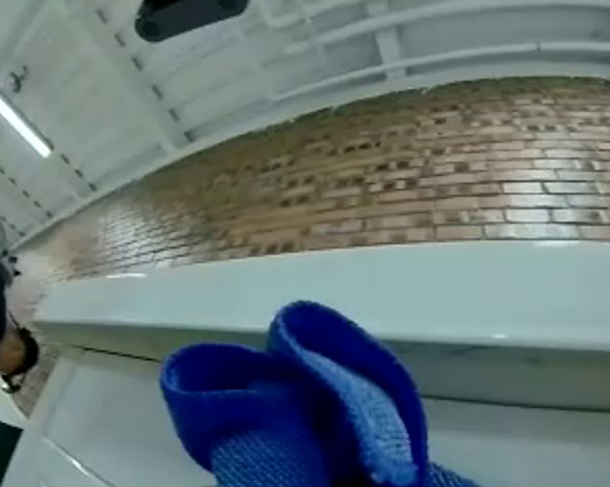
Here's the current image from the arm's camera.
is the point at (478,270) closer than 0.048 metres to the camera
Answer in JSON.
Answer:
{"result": false}
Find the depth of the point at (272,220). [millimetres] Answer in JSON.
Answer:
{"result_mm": 1163}
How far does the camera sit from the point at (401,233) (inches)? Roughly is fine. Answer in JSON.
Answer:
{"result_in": 34}
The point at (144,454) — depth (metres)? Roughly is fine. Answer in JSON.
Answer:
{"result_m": 0.15}
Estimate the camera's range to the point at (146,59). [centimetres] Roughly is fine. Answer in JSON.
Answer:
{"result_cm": 203}
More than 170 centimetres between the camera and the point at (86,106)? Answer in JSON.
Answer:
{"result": true}
